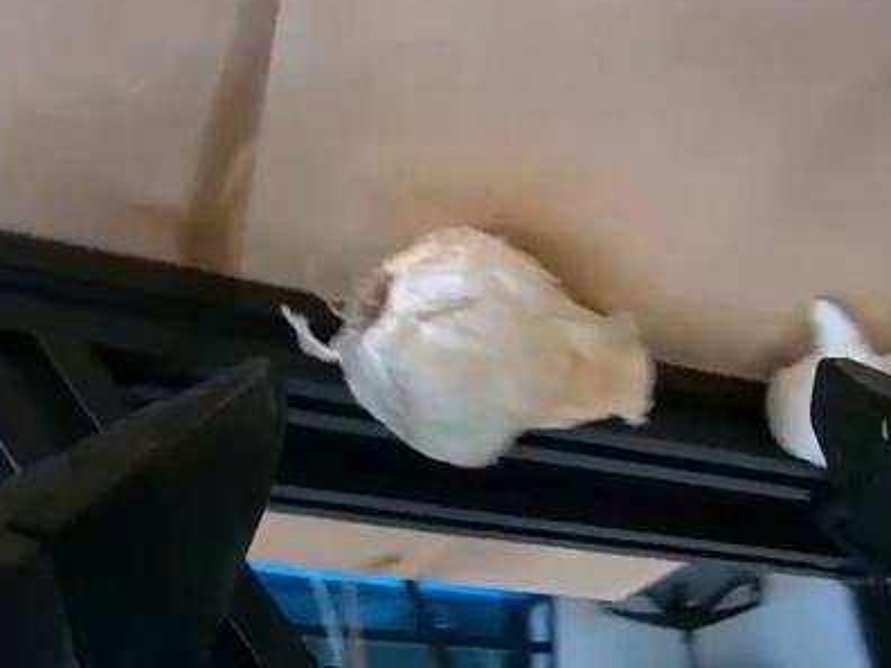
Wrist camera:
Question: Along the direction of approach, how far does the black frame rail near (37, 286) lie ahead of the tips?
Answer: 3 cm.

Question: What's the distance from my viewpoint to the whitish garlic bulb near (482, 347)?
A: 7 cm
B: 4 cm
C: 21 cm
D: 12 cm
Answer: D

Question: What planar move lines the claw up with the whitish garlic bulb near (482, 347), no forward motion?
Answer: Left 1 cm, up 0 cm.

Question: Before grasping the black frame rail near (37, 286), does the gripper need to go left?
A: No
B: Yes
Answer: B

